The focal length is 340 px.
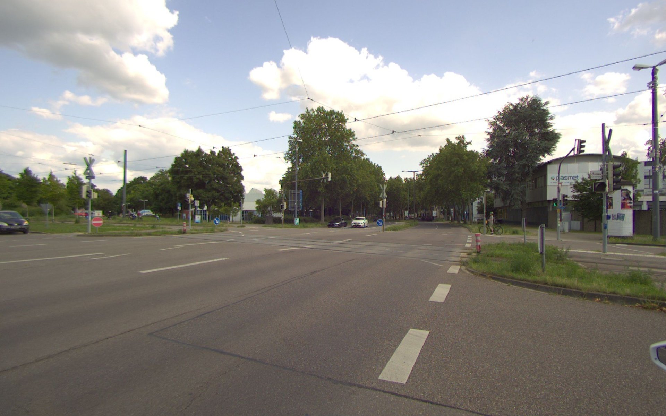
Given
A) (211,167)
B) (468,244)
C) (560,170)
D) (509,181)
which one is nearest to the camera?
(468,244)

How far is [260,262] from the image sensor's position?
961 centimetres

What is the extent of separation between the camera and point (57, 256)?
10.3 m

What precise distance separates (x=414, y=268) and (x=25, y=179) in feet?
192

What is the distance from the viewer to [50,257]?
9805 millimetres

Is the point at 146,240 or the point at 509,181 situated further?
the point at 509,181

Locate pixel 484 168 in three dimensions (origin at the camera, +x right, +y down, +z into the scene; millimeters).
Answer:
(20418, -5546, 46720)

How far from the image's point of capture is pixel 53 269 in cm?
808

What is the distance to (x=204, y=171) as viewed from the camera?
179 feet

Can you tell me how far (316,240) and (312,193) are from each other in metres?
44.1

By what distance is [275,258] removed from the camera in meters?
10.3

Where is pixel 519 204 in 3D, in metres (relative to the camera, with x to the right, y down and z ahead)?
(26.92, -0.81, 49.86)

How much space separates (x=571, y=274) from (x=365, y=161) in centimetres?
7325

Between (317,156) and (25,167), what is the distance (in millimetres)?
40569

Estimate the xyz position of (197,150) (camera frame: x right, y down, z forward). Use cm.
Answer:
(-2274, -950, 5625)

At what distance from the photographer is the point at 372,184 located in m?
76.8

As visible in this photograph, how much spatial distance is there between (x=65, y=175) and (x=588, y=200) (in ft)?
195

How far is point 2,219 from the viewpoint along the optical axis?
2315 centimetres

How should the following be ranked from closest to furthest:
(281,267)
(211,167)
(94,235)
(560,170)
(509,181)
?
(281,267), (94,235), (560,170), (509,181), (211,167)

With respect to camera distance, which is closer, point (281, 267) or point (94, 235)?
point (281, 267)

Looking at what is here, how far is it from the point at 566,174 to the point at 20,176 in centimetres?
7405

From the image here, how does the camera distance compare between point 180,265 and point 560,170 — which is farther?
point 560,170

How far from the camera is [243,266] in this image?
892 centimetres
